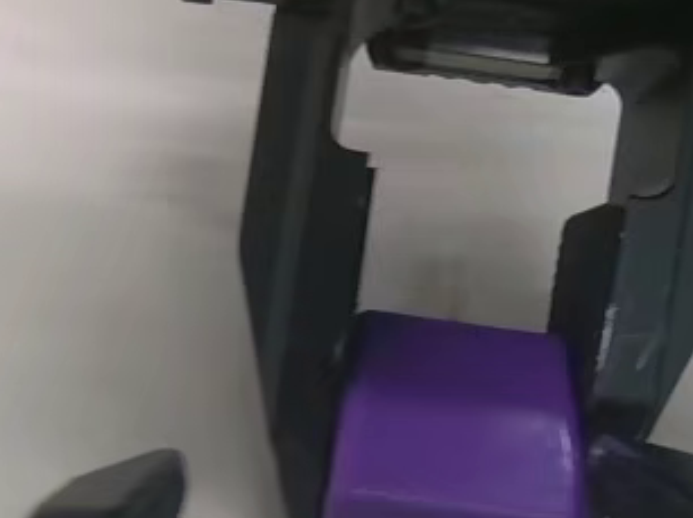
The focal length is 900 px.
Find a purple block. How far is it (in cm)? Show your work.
Pixel: (456, 455)
Edges: (334, 457), (583, 492)
Apparent span = √((583 − 334)² + (492 − 457)²) = 251 px
Real span ≈ 2.9 cm
Depth = focal length × real span / apparent span = 900 × 2.9 / 251 = 10.4 cm
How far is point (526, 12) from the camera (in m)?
0.116
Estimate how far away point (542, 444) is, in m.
0.105
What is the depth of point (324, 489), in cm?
11.2
